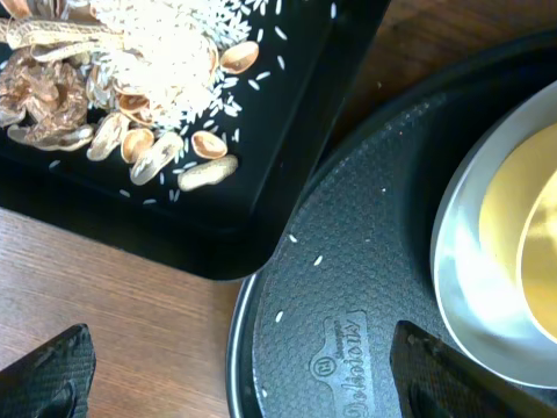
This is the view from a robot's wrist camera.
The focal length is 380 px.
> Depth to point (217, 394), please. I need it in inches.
9.3 in
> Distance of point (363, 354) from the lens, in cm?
23.9 cm
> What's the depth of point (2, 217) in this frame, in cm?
18.7 cm
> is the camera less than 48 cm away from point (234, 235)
yes
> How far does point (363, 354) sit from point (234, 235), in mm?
114 mm
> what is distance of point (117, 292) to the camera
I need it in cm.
20.8 cm
